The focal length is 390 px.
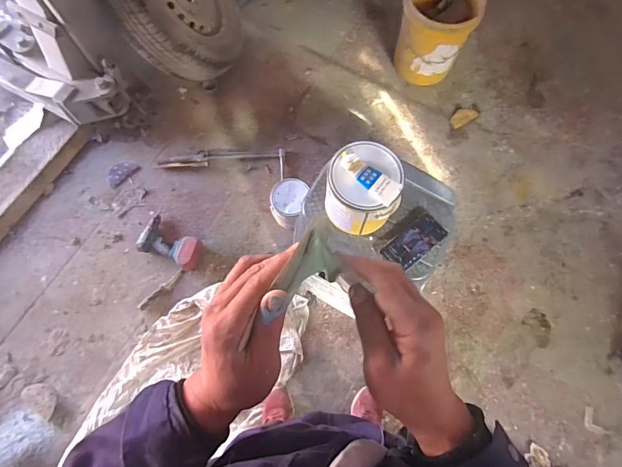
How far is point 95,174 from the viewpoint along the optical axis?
1.686 m

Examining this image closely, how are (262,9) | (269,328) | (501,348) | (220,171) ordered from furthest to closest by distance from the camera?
(262,9)
(220,171)
(501,348)
(269,328)

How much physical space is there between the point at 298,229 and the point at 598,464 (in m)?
1.325

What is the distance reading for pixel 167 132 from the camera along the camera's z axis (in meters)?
1.774

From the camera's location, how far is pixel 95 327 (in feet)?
4.936

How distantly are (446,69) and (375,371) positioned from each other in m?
1.734

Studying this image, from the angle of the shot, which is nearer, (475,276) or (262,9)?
(475,276)

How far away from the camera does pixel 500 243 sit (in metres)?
1.611

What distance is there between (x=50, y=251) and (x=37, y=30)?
2.751ft

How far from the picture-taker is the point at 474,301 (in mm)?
1482

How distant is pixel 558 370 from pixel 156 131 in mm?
1904

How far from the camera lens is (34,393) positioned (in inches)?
56.56

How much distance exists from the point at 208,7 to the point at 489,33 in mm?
1328

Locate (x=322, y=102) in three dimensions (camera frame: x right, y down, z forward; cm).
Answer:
(5.4, -59.5, 178.5)

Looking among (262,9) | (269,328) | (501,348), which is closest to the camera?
(269,328)

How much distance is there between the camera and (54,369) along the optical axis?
4.801ft

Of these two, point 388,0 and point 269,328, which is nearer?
point 269,328

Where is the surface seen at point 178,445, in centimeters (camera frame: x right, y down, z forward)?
(-11.4, 18.1, 33.6)

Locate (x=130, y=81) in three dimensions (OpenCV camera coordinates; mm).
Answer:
(-830, -699, 1810)

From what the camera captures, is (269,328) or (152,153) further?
(152,153)

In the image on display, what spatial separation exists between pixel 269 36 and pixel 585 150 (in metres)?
1.533

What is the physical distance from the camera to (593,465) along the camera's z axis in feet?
4.397

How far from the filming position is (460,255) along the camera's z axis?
5.148 ft
